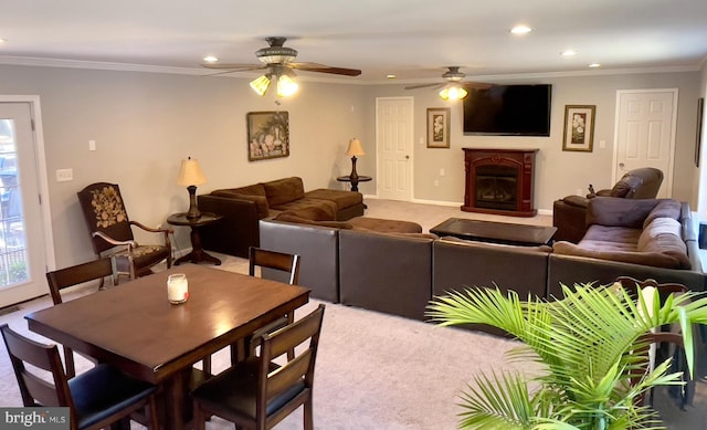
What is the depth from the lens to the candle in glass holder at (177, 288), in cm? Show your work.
Opposite edges: (177, 273), (177, 304)
Actual size parallel to the image plane ≈ 16.0 cm
Size in the image = 304 − 273 = 31 px
Focal length ≈ 540 px
Depth = focal length × actual size / size in the image = 540 × 16.0 / 31 = 278.7 cm
